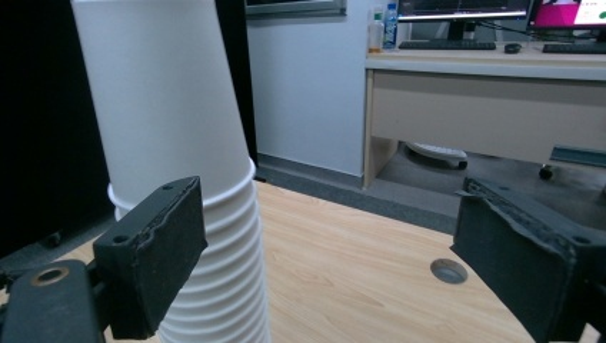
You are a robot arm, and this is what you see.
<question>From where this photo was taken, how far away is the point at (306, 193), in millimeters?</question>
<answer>1816</answer>
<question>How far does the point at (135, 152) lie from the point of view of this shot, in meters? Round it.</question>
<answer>0.15</answer>
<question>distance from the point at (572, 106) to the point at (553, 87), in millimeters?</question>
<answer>96</answer>
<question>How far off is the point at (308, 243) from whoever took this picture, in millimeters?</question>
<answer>513</answer>
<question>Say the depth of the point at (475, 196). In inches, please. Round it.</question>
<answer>3</answer>
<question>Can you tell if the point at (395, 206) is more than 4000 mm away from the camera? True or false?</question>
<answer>False</answer>
